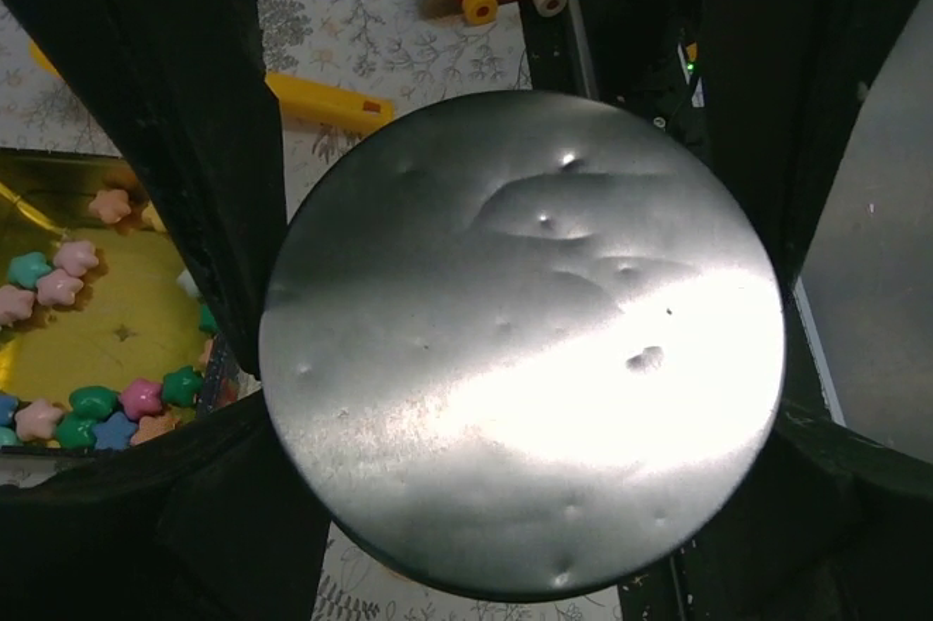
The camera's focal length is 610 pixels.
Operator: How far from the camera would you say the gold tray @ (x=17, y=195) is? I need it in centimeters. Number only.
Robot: 38.0
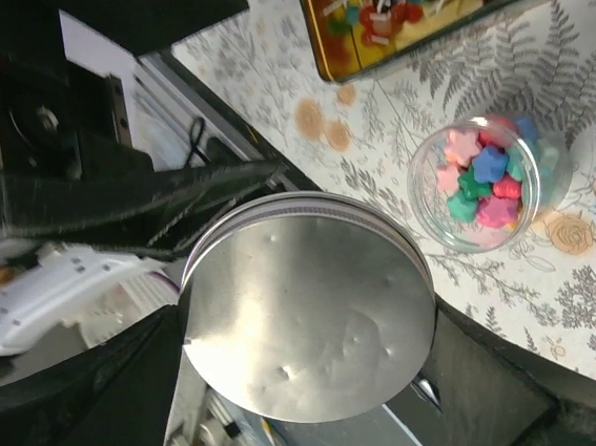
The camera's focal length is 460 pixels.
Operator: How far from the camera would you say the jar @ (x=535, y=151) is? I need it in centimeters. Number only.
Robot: 26.9
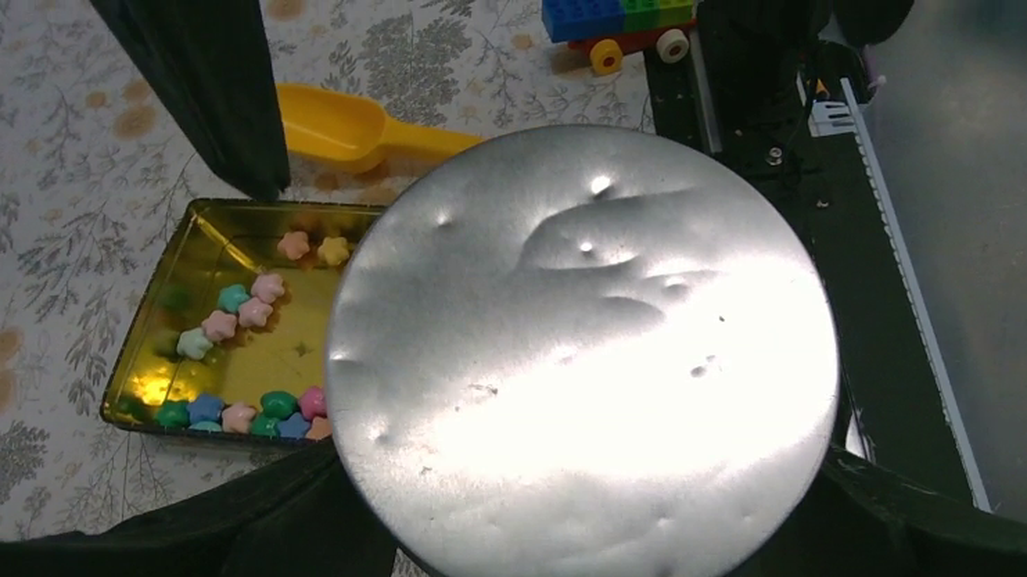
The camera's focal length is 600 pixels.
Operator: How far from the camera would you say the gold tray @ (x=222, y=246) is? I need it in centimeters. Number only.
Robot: 46.1
